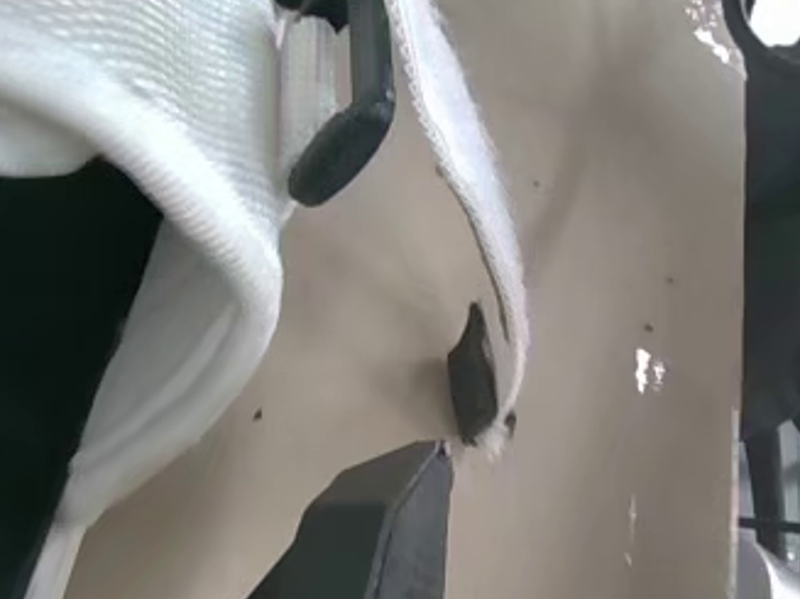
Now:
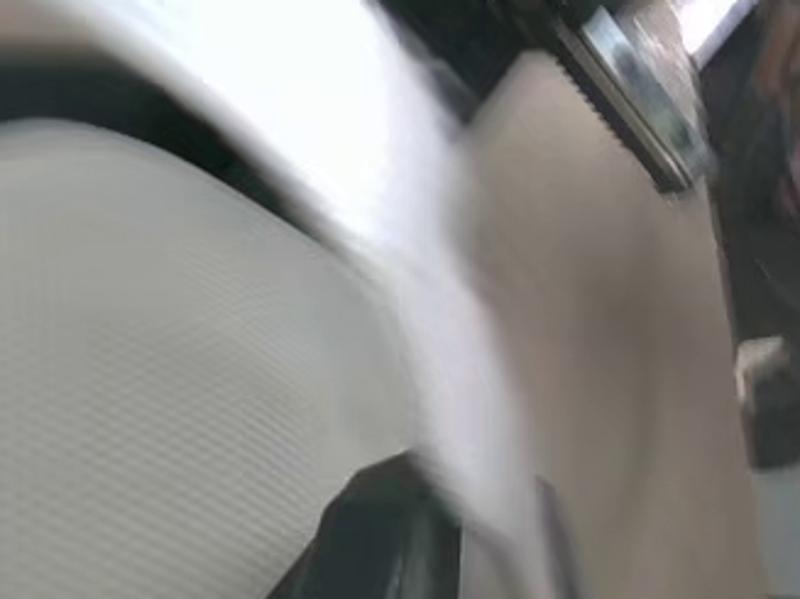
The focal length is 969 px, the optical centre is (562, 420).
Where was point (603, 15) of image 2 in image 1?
out of view
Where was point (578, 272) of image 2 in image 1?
[532, 51]
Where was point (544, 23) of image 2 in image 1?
out of view
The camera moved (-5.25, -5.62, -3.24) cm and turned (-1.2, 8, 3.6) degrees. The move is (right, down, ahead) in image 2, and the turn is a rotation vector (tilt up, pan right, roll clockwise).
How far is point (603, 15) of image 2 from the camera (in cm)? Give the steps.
In image 1: out of view, so can't triangulate
Depth ≈ 17.4 cm
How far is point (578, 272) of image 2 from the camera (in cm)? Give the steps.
In image 1: (532, 51)
Lens distortion: small
Corrected for the turn = (532, 51) rotated by (1.2, -8, -3.6) degrees = (370, 28)
Shift in y = 28 − 272 = -244 px
Pixels from centre = 28 − 420 = -392 px
Depth = (focal length × move down − pixels from centre × move ahead) / shift = (969 × (-5.62) − (-392) × (-3.24)) / (-244) = (-5445.78 − 1270.08) / (-244) = -6715.86 / (-244) = 27.5 cm
